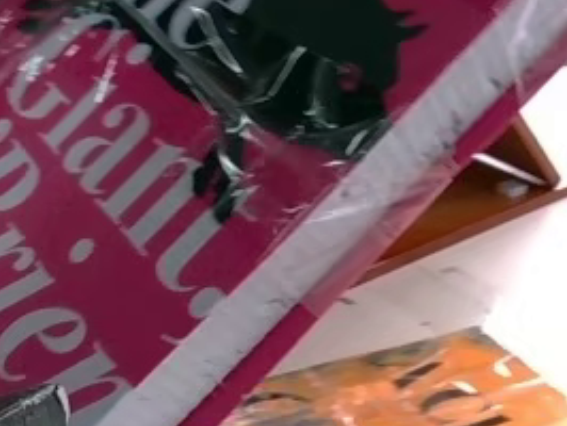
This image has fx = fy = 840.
Input: How far off is the spot at pixel (x=339, y=422) from whoever took this picture?
(A) 0.053 m
(B) 0.095 m
(C) 0.301 m
(D) 0.169 m
Output: (C)
Input: Give me the depth of the spot at pixel (x=352, y=248).
(A) 0.056 m
(B) 0.153 m
(C) 0.093 m
(D) 0.034 m
Output: (B)
Input: Check which of the spot at pixel (x=220, y=392) and the spot at pixel (x=325, y=384) is farther from the camera.
(A) the spot at pixel (x=325, y=384)
(B) the spot at pixel (x=220, y=392)
Output: (A)
Input: How far apart are the spot at pixel (x=220, y=392) and the spot at pixel (x=325, y=384) in real space, point to point?
(A) 0.241 m
(B) 0.169 m
(C) 0.118 m
Output: (B)
Input: Tell me how far into the scene the spot at pixel (x=229, y=24) sits, measured from the camera.
(A) 0.303 m
(B) 0.181 m
Output: (B)
Input: How far off is the spot at pixel (x=150, y=94) from whoever took this picture?
(A) 0.334 m
(B) 0.183 m
(C) 0.607 m
Output: (B)
Input: For this image, determine the depth of the spot at pixel (x=354, y=250).
(A) 0.071 m
(B) 0.104 m
(C) 0.154 m
(D) 0.048 m
Output: (C)
Input: If you stretched a string from the spot at pixel (x=150, y=94) straight to the spot at pixel (x=229, y=24), how long would it be?
Output: 0.022 m
